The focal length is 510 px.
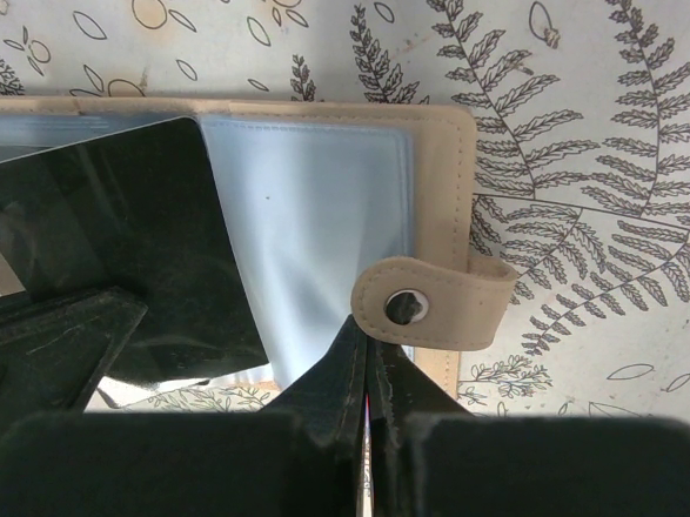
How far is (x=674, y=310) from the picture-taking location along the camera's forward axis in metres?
0.126

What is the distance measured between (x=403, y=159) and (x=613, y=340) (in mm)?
78

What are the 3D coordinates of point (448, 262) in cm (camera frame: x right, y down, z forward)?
(2.7, 0.1, 12.9)

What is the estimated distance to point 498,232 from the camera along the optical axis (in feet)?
0.416

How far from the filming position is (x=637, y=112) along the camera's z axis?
10.3 centimetres

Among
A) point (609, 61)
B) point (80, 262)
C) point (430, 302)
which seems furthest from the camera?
point (80, 262)

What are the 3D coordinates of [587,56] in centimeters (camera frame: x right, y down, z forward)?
(4.9, -4.1, 10.0)

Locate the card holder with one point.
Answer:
[447, 200]

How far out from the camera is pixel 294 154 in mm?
124

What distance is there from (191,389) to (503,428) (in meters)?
0.179

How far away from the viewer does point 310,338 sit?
0.155 m

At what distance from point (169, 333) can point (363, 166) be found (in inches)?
3.33

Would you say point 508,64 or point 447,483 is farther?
point 508,64

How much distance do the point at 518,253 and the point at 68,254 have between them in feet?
0.394

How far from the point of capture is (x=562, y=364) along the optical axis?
14.5 cm

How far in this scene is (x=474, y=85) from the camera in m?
0.109

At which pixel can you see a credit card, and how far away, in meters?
(121,236), 0.141 meters

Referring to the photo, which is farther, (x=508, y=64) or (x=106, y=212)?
(x=106, y=212)

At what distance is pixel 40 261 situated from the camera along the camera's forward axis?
140mm
